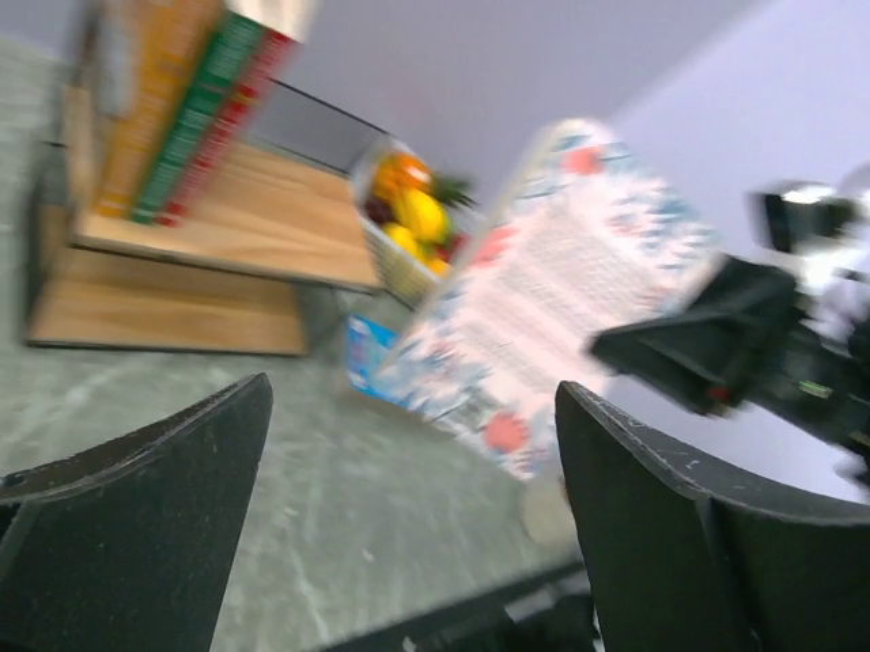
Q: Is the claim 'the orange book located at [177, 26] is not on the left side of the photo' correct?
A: no
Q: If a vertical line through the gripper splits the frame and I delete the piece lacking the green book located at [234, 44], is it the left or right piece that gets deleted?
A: right
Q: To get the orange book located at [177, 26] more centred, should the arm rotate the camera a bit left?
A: yes
